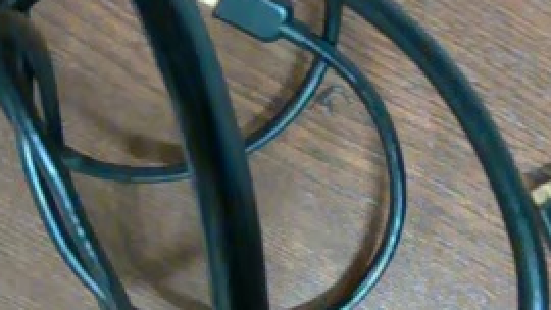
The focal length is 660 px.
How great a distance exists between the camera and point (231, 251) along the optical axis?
7.5 centimetres

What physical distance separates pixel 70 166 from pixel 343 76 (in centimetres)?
9.8

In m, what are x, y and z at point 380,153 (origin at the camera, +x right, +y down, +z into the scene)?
(0.037, 0.000, 0.234)

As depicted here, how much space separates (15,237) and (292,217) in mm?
97

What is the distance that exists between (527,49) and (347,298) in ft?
0.35

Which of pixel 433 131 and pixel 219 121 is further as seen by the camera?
pixel 433 131

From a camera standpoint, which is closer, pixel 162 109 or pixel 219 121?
pixel 219 121

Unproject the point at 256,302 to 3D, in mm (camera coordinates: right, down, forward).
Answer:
(-2, 17, 77)

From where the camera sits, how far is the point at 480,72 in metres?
0.23

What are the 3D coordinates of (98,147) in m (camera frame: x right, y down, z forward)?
(-0.061, -0.002, 0.227)

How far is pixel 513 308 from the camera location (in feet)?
0.79

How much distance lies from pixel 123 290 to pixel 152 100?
0.219ft

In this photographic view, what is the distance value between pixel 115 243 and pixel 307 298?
0.07 metres

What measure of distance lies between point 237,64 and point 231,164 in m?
0.16

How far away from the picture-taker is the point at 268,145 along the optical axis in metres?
0.23

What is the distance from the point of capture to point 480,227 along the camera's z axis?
0.780 feet

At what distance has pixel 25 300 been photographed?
228mm

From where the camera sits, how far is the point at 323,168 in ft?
0.76

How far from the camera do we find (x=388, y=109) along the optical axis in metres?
0.23

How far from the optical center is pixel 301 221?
0.765ft
